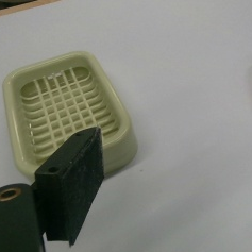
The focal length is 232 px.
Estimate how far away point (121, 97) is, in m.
0.230
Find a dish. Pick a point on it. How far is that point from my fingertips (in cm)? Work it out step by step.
Where the fingertips would meet: pixel (178, 143), depth ≈ 11.4 cm
Dish: pixel (67, 113), depth ≈ 19.7 cm
Forward = object depth − fingertip depth = 19.7 − 11.4 = 8.3 cm
Right of the fingertips ≈ -8.7 cm
Down from the fingertips ≈ -2.0 cm
Distance = √(forward² + right² + down²) = √(8.3² + (-8.7)² + (-2.0)²) = 12.2 cm
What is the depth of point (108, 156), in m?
0.167
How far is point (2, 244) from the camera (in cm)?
4.8
